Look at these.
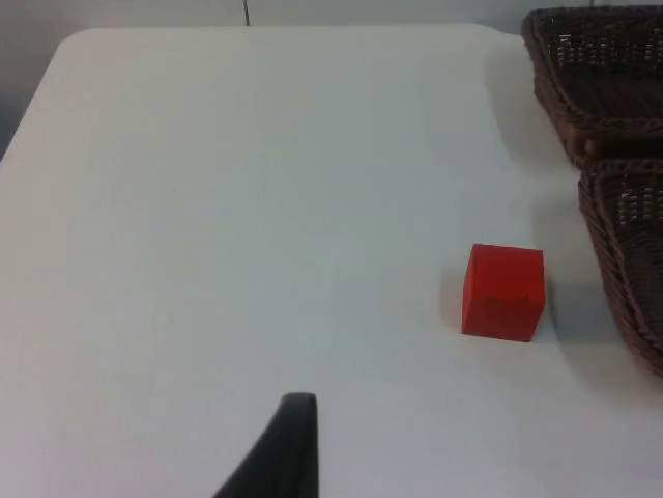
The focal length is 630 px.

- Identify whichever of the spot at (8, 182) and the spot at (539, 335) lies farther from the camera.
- the spot at (8, 182)
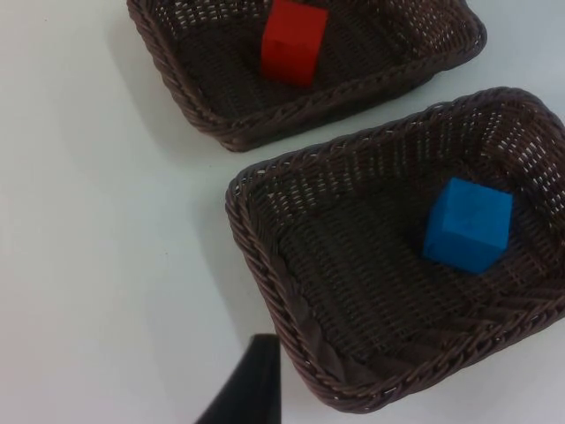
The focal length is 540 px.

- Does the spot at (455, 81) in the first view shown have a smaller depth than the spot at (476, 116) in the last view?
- no
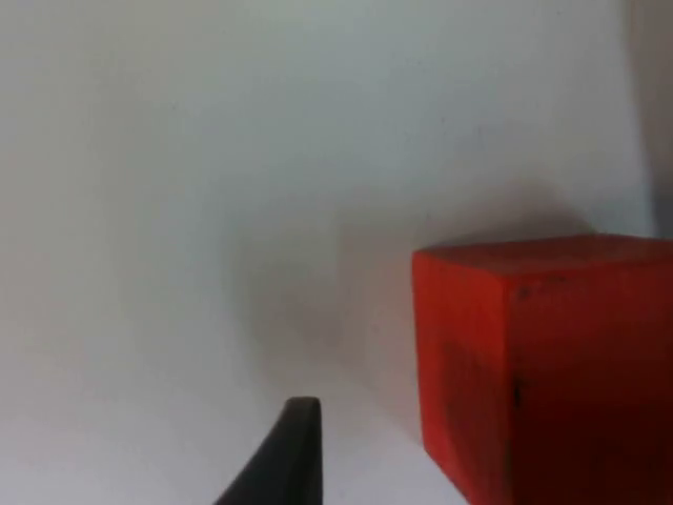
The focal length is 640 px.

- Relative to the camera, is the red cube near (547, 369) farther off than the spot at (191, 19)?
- no
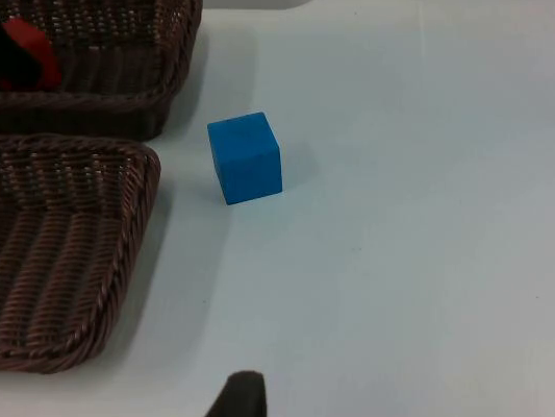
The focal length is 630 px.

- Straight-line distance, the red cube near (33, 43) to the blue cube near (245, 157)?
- 0.232 meters
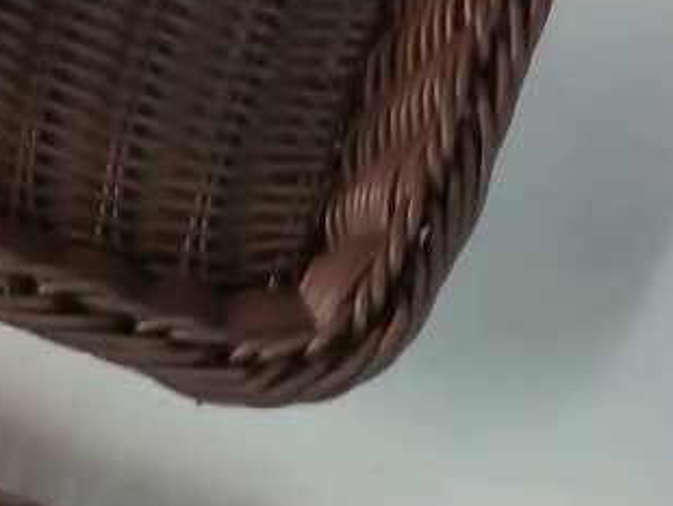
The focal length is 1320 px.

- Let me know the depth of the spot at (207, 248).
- 0.330 meters
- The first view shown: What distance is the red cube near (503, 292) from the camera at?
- 0.430 meters
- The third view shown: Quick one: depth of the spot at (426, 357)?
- 0.148 meters
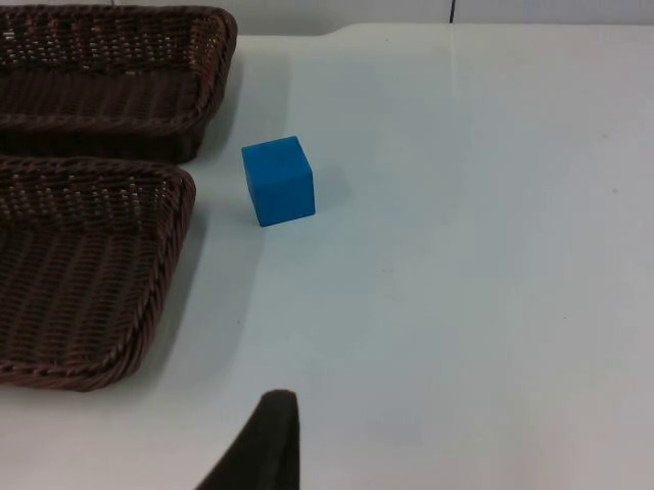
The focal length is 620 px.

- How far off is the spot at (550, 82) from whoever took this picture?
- 0.640 meters
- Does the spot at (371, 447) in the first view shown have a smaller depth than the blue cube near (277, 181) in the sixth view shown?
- yes
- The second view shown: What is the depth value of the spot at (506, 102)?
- 0.467 meters
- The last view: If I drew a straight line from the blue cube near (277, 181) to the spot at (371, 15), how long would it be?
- 0.333 meters
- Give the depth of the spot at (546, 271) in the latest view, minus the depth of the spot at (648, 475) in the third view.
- 0.371 meters
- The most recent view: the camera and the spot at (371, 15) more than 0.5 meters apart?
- yes
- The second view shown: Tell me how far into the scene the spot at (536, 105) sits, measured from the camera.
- 0.465 meters
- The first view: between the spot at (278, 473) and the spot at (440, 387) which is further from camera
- the spot at (440, 387)
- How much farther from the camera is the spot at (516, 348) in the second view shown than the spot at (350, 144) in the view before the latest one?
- 0.096 meters
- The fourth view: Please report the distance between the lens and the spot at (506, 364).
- 0.414 meters
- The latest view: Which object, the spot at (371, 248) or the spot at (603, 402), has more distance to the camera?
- the spot at (371, 248)
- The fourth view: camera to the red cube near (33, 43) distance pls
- 0.578 meters
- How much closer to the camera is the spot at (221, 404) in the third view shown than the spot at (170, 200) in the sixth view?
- 0.317 meters
